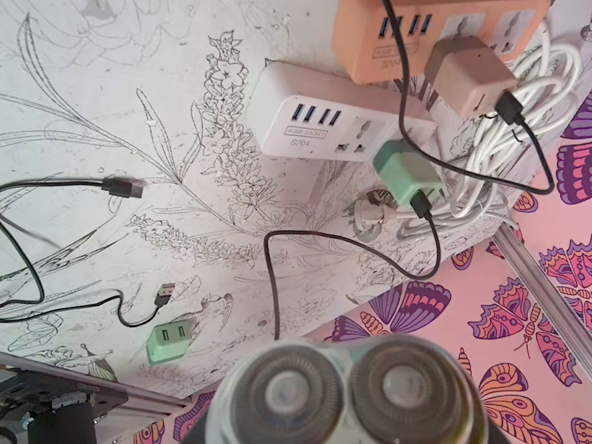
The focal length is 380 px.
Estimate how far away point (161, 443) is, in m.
0.711
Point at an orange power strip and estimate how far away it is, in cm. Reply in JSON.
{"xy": [446, 7], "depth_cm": 23.4}
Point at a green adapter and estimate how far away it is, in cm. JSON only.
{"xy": [408, 174], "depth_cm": 29.9}
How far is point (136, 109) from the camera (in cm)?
22.6
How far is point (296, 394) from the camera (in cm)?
7.2
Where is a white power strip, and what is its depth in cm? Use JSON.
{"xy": [314, 115], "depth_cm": 25.3}
